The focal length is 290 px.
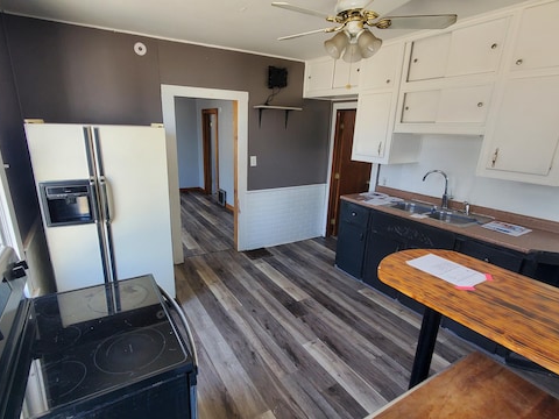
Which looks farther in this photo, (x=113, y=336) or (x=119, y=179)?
(x=119, y=179)

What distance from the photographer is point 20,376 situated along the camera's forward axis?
0.85 m

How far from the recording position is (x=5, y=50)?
2.20m

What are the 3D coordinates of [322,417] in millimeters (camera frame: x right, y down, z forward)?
(252, 1271, 1784)

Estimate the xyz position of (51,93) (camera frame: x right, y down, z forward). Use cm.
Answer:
(-208, -106, 250)

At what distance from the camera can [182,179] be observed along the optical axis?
704 cm

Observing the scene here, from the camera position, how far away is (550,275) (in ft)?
7.48

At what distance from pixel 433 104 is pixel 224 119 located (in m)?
4.00

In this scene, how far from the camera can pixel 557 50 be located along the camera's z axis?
1.99m

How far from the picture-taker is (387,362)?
87.9 inches

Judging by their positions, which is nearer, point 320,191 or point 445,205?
point 445,205

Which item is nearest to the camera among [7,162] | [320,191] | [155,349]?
[155,349]

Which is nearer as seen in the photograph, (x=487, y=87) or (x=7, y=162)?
(x=7, y=162)

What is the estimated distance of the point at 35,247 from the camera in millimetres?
2245

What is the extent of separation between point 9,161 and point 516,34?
12.0ft

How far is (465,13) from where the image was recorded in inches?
88.0

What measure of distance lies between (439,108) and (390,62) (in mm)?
696

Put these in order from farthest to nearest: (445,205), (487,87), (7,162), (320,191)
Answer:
(320,191)
(445,205)
(487,87)
(7,162)

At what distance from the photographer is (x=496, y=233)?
236 cm

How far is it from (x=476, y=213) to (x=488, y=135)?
2.76 feet

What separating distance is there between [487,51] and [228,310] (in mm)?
3020

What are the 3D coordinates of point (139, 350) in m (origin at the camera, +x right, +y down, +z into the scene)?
(-0.53, 0.53, 1.04)

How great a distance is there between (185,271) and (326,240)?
2208 millimetres
